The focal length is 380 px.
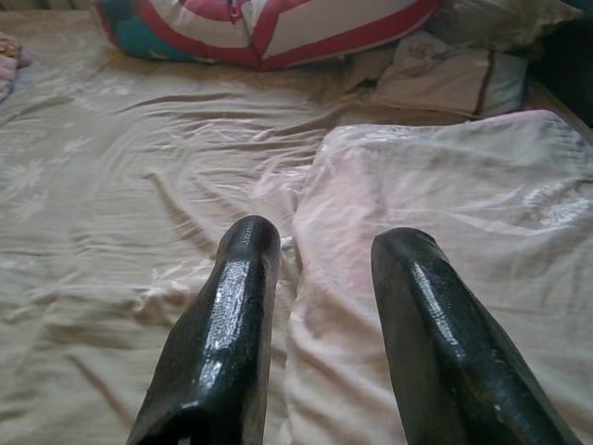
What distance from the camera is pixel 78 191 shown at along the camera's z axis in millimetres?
622

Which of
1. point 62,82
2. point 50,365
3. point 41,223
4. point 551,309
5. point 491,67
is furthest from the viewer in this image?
point 62,82

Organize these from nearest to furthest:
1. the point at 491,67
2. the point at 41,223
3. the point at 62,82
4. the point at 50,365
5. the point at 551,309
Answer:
the point at 551,309, the point at 50,365, the point at 41,223, the point at 491,67, the point at 62,82

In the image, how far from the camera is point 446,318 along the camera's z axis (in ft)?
0.209

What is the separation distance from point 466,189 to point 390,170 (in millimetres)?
93

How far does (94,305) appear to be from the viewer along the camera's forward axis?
44.7 cm

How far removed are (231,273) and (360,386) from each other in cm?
25.2

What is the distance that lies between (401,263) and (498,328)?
23 millimetres

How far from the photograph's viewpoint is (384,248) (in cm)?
9.7

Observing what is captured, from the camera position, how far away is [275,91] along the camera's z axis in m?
0.841

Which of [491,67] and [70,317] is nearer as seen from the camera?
[70,317]

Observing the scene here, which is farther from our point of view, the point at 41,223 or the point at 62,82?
the point at 62,82

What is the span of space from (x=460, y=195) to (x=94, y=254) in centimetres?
48.6

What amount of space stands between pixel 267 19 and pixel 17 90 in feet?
2.065

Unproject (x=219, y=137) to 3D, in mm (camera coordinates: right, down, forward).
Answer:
(-159, -167, 726)

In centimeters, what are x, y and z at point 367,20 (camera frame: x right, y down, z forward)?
(12.8, -38.7, 70.4)

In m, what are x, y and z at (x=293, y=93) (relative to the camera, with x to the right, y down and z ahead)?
(-0.016, -0.292, 0.833)

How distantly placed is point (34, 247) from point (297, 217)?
0.389 metres

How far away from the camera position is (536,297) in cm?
31.8

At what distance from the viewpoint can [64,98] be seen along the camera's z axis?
857 mm

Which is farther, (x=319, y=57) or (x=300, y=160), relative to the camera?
(x=319, y=57)

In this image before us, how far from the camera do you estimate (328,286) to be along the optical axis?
346 mm

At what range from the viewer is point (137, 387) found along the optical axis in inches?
14.97
